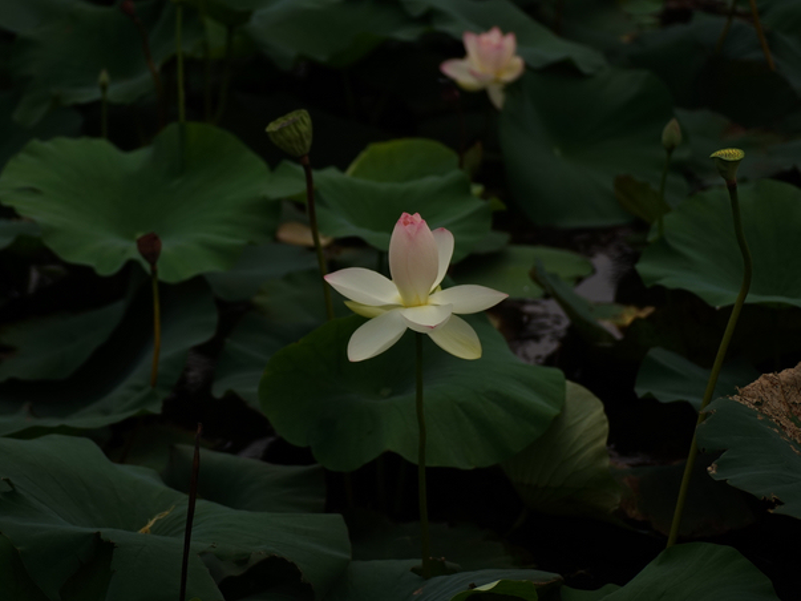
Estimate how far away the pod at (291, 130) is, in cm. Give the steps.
Edge pixels: (297, 109), (297, 157)
Physical size ~ 6.7 cm
Size in the image = 157 - 109 = 48 px
Focal length ~ 2650 px
Distance from the camera = focal length * physical size / size in the image = 2650 * 6.7 / 48 = 369.9 cm
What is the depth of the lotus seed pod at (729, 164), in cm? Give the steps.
Edge pixels: (728, 147), (728, 184)
Physical size ~ 4.6 cm
Size in the image = 184 - 147 = 37 px
Distance from the camera = focal length * physical size / size in the image = 2650 * 4.6 / 37 = 329.5 cm
